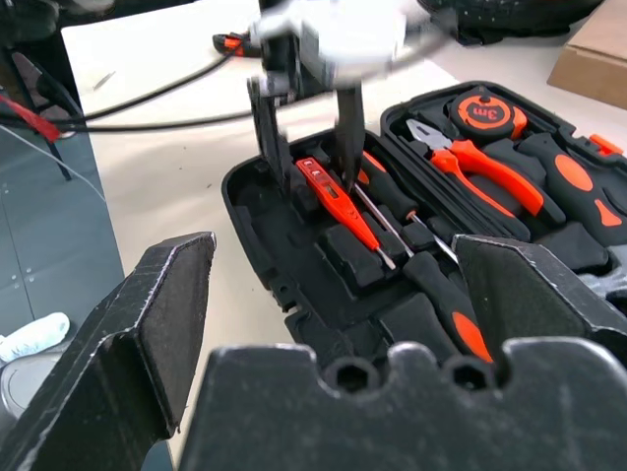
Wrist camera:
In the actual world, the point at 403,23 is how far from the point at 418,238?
0.13 m
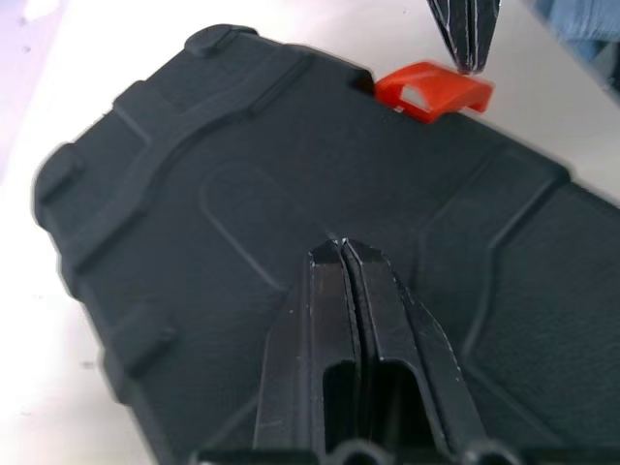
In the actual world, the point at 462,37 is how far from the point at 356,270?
0.10 m
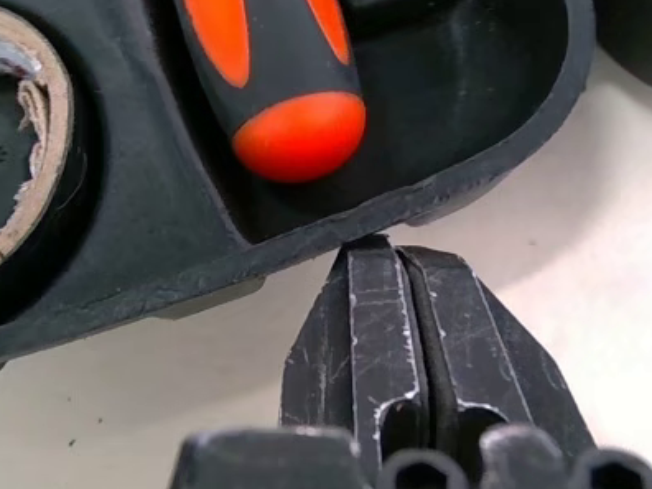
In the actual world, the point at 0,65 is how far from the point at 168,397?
0.07 m
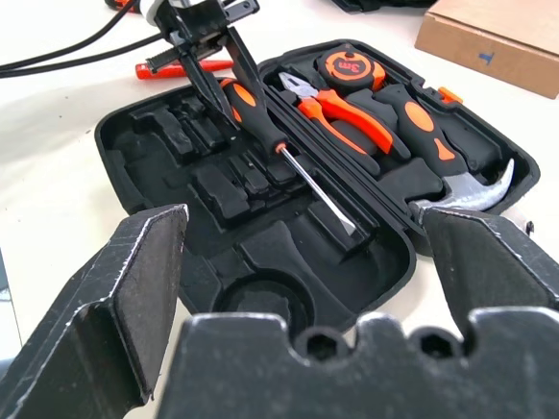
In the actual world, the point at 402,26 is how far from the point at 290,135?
0.30 m
